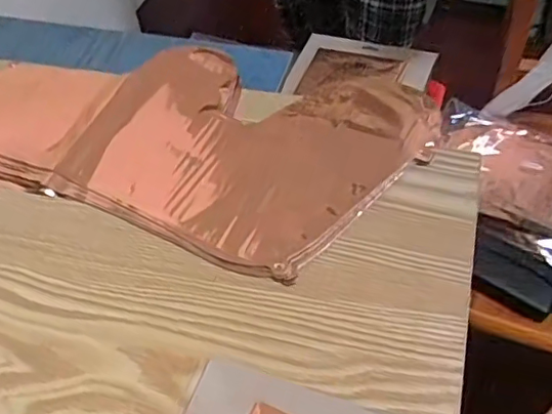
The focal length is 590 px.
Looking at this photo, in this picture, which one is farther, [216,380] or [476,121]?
[476,121]

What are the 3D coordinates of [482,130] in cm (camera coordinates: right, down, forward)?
(32.8, -12.1, 94.8)

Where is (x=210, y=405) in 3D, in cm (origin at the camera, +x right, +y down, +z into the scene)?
(-4.1, 12.5, 37.3)

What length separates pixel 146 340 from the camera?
406 mm

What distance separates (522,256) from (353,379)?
0.508 metres

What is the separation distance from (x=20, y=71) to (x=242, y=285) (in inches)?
13.13

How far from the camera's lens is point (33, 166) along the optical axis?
0.509 metres

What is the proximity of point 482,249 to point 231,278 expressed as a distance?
492 millimetres

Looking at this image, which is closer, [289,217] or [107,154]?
[289,217]

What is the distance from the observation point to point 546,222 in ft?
2.759

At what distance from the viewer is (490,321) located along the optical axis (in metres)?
0.762

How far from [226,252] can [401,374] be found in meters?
0.151

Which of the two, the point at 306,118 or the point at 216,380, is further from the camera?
the point at 306,118

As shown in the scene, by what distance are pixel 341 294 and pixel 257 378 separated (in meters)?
0.084

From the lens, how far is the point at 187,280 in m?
0.434

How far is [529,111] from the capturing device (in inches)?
40.06

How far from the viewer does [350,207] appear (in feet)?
1.509

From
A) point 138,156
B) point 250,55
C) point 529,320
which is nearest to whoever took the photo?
point 138,156

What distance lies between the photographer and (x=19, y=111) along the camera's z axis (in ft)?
1.796

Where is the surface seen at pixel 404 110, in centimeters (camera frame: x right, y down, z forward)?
(11.2, -8.5, 52.3)

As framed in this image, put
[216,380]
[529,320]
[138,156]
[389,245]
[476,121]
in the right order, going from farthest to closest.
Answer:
[476,121]
[529,320]
[138,156]
[389,245]
[216,380]

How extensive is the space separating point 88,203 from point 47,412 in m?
0.170

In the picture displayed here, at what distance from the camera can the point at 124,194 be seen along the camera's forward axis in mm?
480
